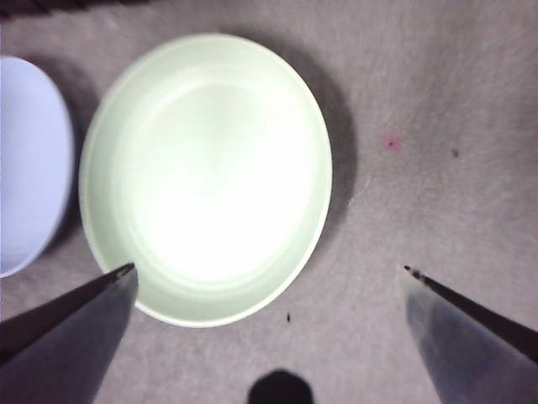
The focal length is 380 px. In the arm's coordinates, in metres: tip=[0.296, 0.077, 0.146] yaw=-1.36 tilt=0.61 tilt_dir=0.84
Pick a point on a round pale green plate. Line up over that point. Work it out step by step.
Round pale green plate: at (207, 177)
Spot straight below the gripper: (351, 268)
Error right in the picture ≈ -0.107 m
Error up in the picture ≈ 0.064 m
Picture right, in the arm's axes = (cos(yaw), sin(yaw)) = (cos(-1.36), sin(-1.36)) = (0.209, -0.978)
Picture up, in the arm's axes = (-sin(yaw), cos(yaw)) = (0.978, 0.209)
Move = error right × picture right + error up × picture up = -0.107 × (0.209, -0.978) + 0.064 × (0.978, 0.209) = (0.040, 0.118) m
New position = tip + move = (0.296, 0.077) + (0.040, 0.118) = (0.336, 0.195) m
Length of the move = √(0.040² + 0.118²) = 0.125 m
Lined up to begin with (within 0.02 m)? 0.125 ≥ 0.02, so no
